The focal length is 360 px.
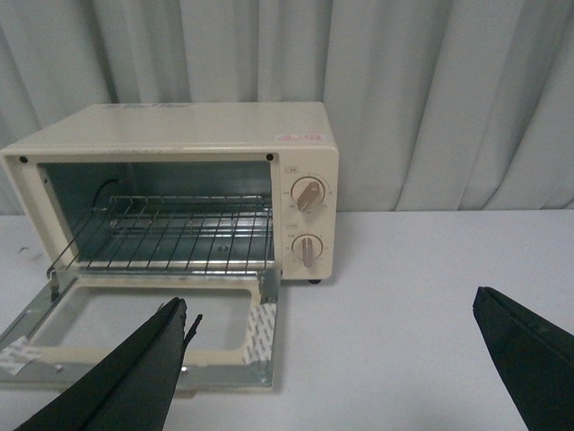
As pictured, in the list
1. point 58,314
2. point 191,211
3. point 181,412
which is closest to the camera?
point 181,412

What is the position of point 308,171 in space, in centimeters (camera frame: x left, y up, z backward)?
(-2.0, 4.8, -35.1)

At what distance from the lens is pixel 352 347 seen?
1.299ft

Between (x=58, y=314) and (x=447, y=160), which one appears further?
(x=447, y=160)

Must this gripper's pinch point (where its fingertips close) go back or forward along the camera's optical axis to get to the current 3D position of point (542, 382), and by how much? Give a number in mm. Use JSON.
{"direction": "back", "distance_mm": 23}

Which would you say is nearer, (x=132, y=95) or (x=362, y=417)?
(x=362, y=417)

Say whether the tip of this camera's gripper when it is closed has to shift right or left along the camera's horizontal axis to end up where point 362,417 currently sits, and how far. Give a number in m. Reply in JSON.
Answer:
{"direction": "right", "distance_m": 0.062}

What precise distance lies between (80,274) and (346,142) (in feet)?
1.264

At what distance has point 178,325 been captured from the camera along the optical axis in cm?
9.5

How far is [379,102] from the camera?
491 mm

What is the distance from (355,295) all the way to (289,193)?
18.2 cm

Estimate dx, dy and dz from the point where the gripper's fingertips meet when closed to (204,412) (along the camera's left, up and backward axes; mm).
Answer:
(85, -157, -229)

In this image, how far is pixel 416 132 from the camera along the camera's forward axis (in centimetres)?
52.6

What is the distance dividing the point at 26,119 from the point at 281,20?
0.375 metres

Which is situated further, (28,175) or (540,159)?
(540,159)

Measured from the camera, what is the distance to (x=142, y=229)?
1.634 ft

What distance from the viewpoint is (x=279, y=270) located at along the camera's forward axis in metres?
0.418

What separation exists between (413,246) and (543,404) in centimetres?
51.7

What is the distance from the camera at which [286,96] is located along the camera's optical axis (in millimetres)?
486

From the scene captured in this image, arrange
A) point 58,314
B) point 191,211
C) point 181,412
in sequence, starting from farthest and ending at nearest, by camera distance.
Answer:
point 191,211, point 58,314, point 181,412

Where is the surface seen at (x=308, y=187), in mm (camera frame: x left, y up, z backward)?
(-21, 33, -359)

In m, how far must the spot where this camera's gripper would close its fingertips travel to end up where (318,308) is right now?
0.354

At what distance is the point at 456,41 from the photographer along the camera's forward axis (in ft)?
1.500

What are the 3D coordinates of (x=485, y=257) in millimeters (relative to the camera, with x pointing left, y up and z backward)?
(-308, -58, -552)

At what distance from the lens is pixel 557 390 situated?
0.073m

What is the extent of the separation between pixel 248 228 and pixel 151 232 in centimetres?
13.4

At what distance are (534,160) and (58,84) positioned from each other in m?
0.689
